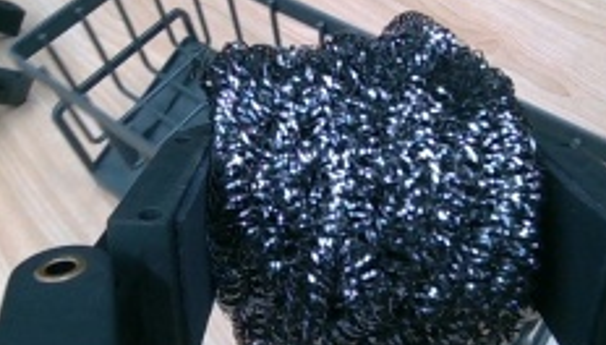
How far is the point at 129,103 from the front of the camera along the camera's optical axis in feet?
1.168

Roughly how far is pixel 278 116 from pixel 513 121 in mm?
37

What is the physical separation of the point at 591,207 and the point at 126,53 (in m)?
0.261

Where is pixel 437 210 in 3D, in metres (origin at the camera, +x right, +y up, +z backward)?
(0.019, -0.005, -0.082)

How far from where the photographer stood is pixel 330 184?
0.273 ft

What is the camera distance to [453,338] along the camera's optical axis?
0.084 metres

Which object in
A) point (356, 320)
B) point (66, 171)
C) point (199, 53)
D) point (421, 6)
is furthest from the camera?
point (421, 6)

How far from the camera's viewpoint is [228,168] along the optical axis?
0.292ft

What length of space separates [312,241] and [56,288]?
34mm

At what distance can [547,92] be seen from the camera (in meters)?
0.326

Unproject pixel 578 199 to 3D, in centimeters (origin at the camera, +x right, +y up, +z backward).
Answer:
(3.9, -0.4, -8.0)

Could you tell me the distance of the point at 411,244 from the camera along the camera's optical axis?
0.267ft

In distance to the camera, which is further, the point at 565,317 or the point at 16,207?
the point at 16,207

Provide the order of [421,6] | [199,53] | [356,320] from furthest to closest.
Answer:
[421,6] > [199,53] > [356,320]

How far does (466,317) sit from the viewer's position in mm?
83

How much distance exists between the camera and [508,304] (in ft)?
0.276

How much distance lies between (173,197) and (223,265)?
0.055 ft

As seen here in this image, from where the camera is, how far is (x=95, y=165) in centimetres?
31.1

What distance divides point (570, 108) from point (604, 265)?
27.4cm

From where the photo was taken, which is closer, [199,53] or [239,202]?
[239,202]

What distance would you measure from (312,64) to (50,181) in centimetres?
28.0

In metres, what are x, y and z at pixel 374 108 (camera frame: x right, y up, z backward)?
(0.011, 0.010, -0.087)

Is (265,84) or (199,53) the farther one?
(199,53)
